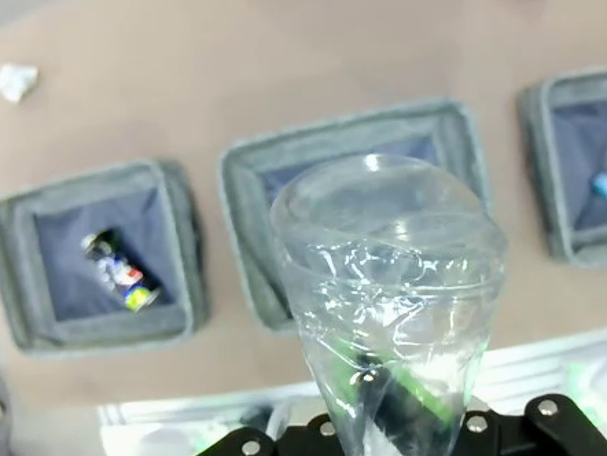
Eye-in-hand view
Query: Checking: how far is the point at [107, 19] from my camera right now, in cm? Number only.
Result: 63.0
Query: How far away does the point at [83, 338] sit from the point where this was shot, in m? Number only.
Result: 0.664
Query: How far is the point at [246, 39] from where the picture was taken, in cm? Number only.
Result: 61.0
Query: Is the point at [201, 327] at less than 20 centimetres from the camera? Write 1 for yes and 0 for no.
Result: 0
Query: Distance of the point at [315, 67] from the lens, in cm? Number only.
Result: 60.3
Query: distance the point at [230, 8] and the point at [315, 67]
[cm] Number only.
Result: 14.1
